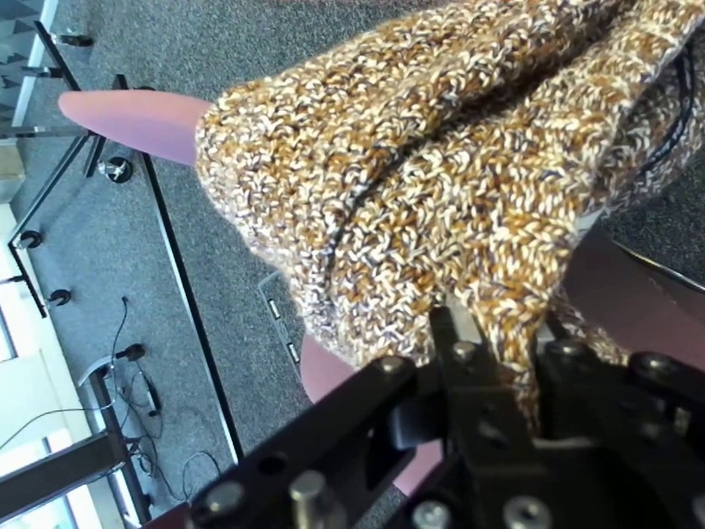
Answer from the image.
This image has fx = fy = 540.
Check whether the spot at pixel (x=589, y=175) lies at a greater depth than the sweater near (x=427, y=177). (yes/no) no
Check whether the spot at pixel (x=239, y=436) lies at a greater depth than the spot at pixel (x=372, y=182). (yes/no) yes
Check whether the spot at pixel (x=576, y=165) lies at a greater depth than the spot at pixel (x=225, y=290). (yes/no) no
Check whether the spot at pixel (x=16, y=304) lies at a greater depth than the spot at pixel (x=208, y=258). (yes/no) yes
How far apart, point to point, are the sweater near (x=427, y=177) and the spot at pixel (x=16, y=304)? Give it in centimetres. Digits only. 390.1
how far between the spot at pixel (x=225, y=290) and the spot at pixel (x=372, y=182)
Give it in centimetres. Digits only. 169.5
